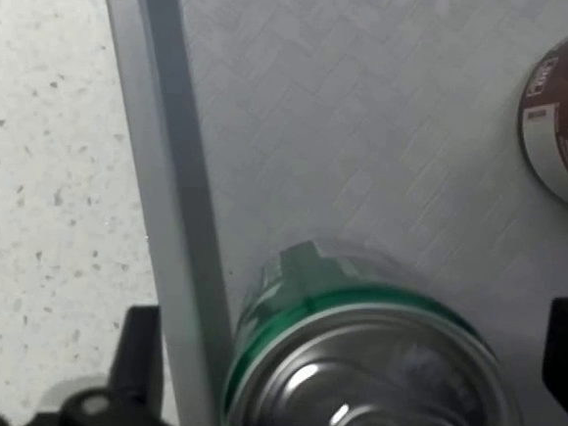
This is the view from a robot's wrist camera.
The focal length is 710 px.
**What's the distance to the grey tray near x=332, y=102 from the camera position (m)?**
0.230 meters

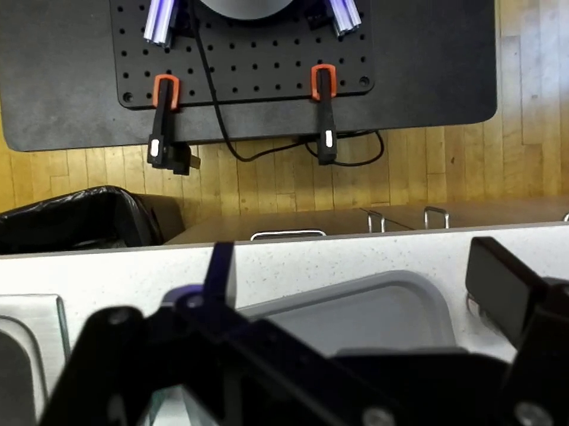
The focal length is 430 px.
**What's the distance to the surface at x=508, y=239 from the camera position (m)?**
0.490 meters

